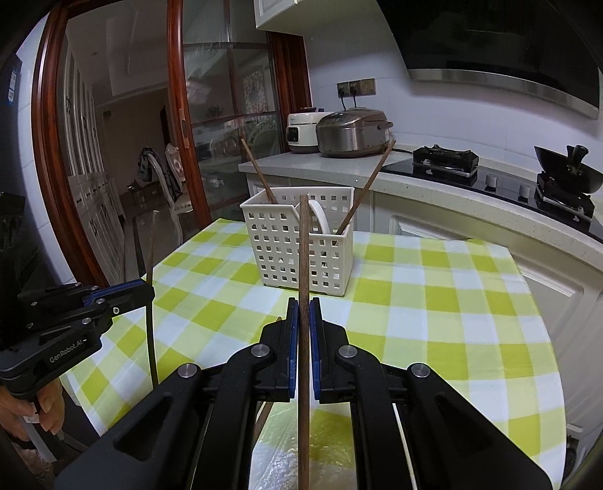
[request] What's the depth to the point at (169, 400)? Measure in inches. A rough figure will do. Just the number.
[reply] 2
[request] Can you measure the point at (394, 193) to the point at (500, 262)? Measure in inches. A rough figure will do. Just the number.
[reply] 12
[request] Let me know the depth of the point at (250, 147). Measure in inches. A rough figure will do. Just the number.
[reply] 52
